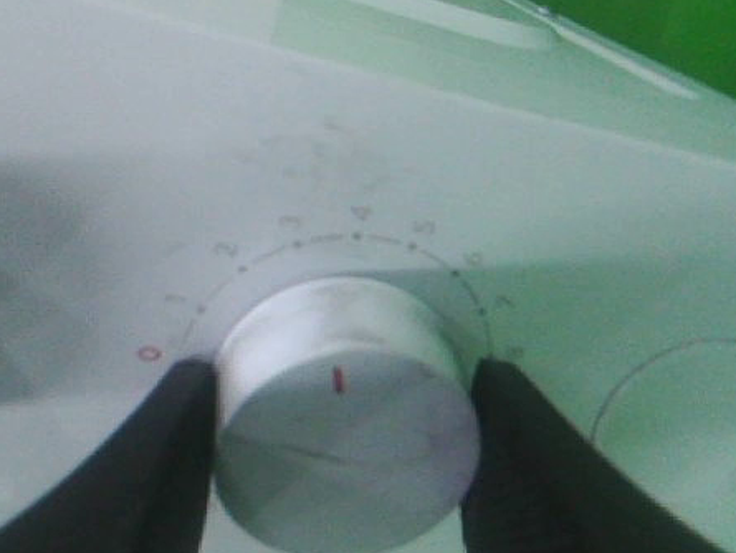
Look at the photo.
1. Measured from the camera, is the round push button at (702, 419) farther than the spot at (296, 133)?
yes
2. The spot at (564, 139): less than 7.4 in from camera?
yes
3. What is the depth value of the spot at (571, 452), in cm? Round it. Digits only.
10
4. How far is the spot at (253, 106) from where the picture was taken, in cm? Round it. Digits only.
10
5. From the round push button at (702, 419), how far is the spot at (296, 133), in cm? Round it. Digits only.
8
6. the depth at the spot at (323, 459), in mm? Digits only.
109
